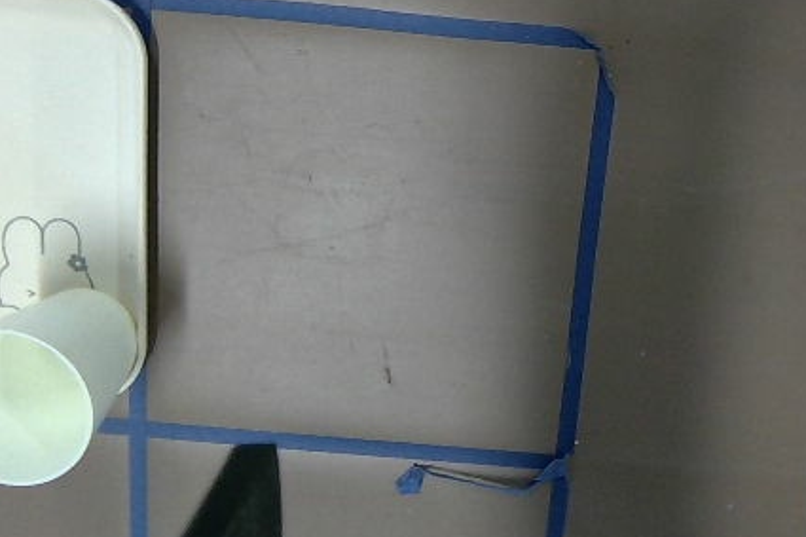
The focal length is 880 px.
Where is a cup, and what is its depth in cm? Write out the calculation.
Position in the image: (21, 391)
Endpoints: (5, 318), (75, 462)
Apparent span = √((75 − 5)² + (462 − 318)²) = 160 px
Physical span ≈ 8.0 cm
Depth = focal length × physical span ÷ apparent span = 880 × 8.0 ÷ 160 = 44.0 cm
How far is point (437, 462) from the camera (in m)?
0.50
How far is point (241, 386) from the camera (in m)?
0.49
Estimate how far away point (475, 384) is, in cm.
49.0
